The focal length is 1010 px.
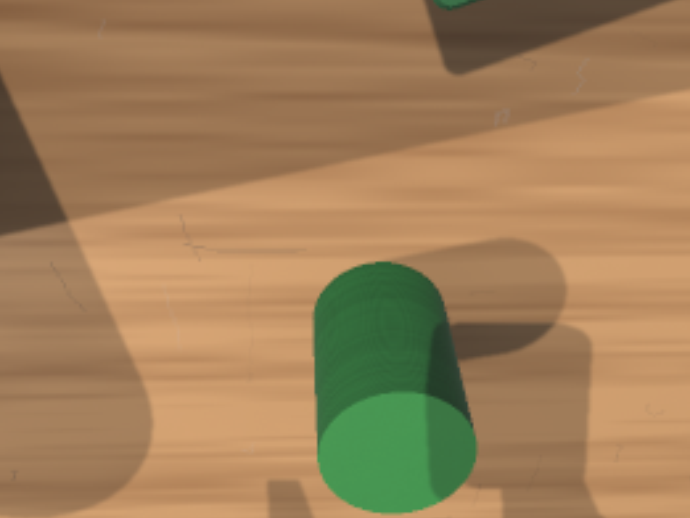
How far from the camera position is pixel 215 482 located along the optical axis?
26.8cm

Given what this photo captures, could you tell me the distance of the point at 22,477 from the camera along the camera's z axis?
10.38 inches

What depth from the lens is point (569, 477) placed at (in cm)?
27.2

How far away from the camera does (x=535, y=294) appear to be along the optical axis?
24.3 cm

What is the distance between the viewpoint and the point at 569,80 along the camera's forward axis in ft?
0.710

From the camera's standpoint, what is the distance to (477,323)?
0.246 m

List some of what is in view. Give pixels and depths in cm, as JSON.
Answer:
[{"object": "cylinder", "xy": [389, 392], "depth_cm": 19.3}]

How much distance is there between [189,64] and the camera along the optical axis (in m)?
0.211

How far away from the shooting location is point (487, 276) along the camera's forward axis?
23.9 centimetres
